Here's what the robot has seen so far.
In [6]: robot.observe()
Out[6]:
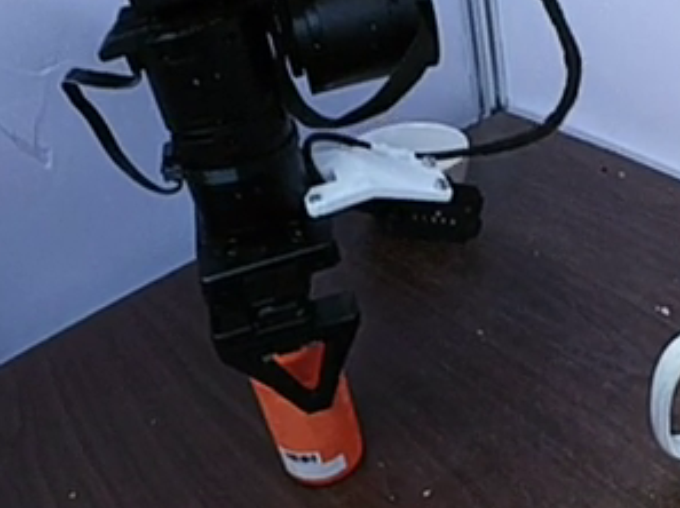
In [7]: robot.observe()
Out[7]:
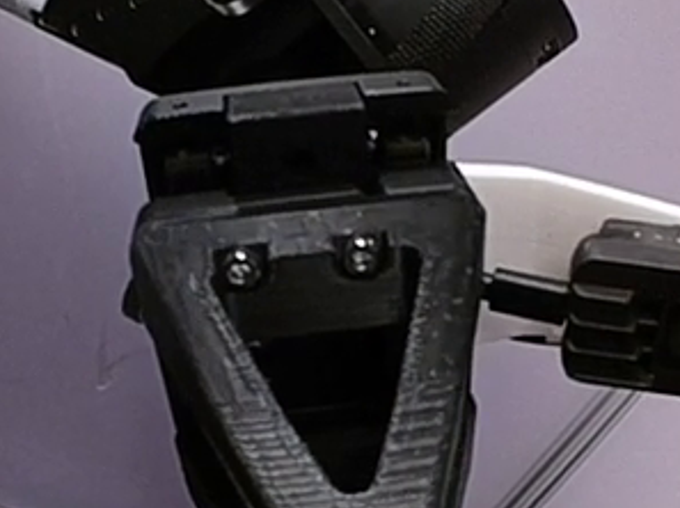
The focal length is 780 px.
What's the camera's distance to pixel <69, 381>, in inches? 26.5 inches
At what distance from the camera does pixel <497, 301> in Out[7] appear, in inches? 7.0 inches
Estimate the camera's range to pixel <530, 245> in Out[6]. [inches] 25.6 inches
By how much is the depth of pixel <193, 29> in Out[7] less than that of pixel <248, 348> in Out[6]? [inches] 4.5 inches
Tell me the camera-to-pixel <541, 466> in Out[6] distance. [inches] 17.8 inches
